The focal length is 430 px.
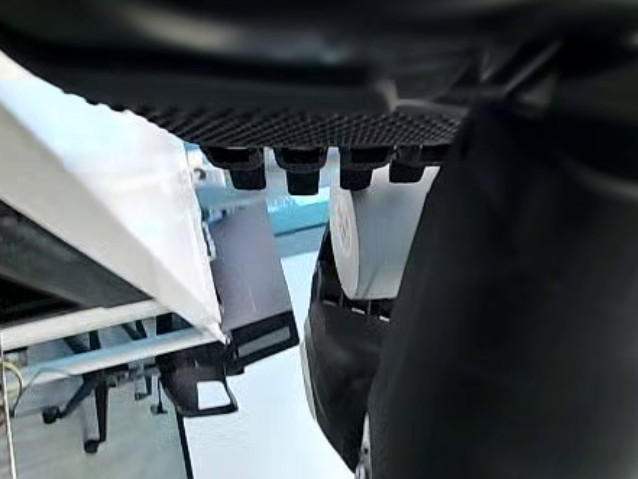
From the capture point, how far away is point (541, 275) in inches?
1.92

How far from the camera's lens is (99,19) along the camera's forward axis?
0.05 metres

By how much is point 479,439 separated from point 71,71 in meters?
0.07

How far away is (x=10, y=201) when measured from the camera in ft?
0.65

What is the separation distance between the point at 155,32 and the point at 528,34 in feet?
0.13

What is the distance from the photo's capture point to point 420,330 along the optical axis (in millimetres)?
60

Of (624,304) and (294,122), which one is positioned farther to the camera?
(294,122)

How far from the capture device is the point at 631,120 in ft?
0.16

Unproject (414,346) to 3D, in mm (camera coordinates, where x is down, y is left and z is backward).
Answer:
(15, -14, -60)

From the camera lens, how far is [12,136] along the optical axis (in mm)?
189

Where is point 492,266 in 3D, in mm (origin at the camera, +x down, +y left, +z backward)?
(3, -21, -52)

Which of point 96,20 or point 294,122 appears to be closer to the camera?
point 96,20

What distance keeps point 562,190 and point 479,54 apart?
18 millimetres

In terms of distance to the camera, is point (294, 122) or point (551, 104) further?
point (294, 122)

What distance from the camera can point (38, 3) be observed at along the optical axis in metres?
0.05

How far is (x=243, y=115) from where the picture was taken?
6.8 centimetres

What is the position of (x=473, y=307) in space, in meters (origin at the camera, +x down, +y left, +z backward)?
(0.008, -0.019, -0.053)

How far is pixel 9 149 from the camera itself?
0.19 metres

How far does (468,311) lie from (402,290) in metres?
0.01
